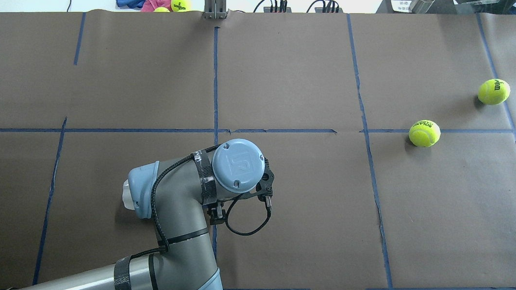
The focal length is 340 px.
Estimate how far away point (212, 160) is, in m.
0.488
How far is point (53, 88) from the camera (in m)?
0.937
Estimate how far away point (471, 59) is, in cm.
98.2
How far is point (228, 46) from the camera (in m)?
0.992
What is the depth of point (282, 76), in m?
0.961
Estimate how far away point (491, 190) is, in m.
0.848
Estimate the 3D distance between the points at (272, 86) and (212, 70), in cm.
17.6
